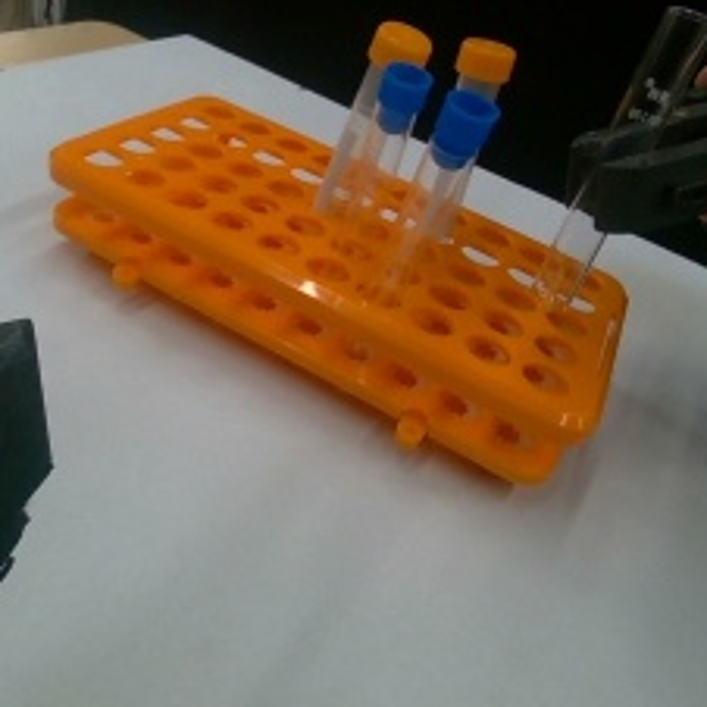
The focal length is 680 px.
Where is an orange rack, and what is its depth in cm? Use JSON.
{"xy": [480, 364], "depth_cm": 24.0}
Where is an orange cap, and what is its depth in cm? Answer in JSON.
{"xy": [401, 42], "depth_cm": 24.1}
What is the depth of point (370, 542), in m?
0.23
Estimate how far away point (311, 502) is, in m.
0.24
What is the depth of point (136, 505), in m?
0.22
